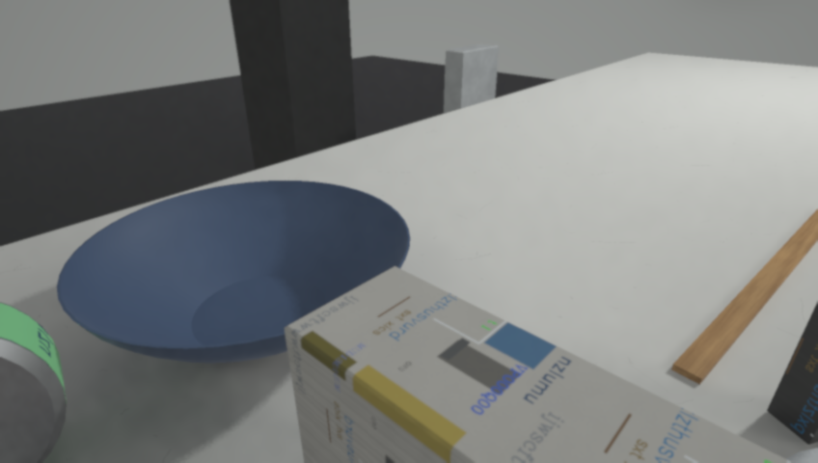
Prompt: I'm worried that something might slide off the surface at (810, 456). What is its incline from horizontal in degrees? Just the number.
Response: 0

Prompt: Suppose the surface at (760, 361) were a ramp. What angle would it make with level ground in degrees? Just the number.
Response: 0

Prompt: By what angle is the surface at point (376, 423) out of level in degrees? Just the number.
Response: 90

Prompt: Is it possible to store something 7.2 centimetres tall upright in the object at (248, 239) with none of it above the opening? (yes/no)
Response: No.

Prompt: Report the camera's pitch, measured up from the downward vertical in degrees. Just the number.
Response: 63

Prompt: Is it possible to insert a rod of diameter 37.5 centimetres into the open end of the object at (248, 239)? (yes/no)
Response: No.

